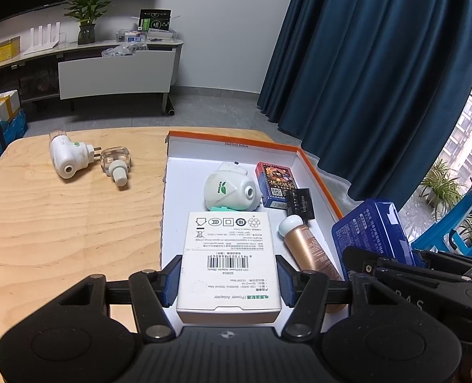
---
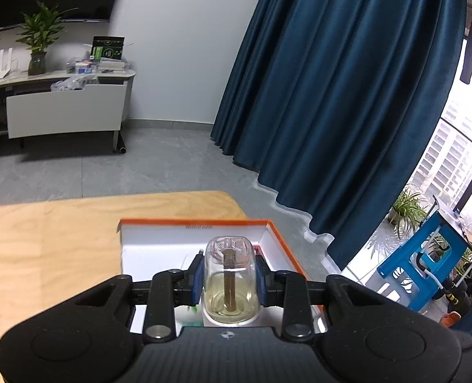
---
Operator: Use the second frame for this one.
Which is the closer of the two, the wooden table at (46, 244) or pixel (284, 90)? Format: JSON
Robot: {"value": "wooden table at (46, 244)"}
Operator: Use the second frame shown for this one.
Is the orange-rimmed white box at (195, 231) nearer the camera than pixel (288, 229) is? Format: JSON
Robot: {"value": true}
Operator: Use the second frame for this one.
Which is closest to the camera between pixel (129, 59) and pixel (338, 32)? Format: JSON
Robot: {"value": "pixel (338, 32)"}
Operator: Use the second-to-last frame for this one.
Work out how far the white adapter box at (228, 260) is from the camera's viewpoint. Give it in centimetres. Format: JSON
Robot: {"value_cm": 13.7}
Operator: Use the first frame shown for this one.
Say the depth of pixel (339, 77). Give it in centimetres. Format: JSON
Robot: {"value_cm": 107.2}
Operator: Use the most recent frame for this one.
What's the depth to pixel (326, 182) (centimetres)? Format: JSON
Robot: {"value_cm": 111.1}
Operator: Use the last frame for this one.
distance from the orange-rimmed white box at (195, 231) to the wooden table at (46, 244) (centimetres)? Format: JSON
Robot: {"value_cm": 22.6}
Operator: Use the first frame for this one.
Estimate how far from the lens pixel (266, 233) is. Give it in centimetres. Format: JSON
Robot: {"value_cm": 15.4}
